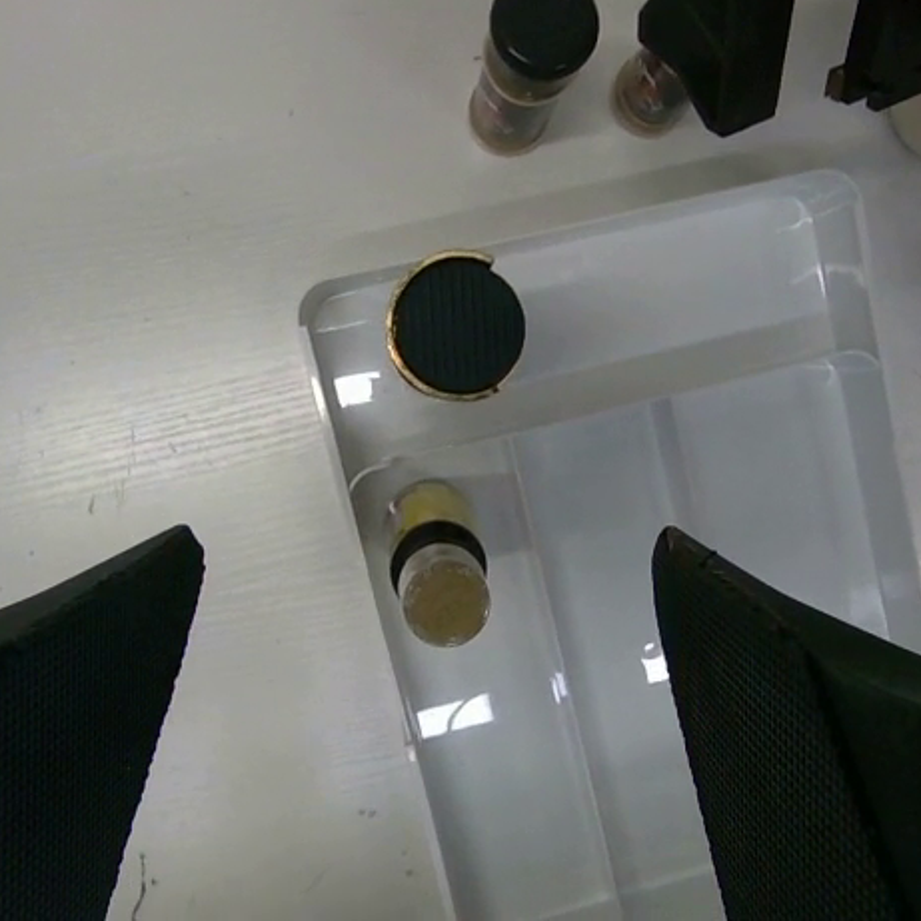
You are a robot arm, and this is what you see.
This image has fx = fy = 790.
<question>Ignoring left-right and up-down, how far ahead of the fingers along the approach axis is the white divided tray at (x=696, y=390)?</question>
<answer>about 199 mm</answer>
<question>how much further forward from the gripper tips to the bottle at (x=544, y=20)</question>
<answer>about 223 mm</answer>
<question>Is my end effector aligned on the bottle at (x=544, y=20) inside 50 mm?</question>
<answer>yep</answer>
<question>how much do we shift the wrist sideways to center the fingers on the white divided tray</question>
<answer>right: 129 mm</answer>
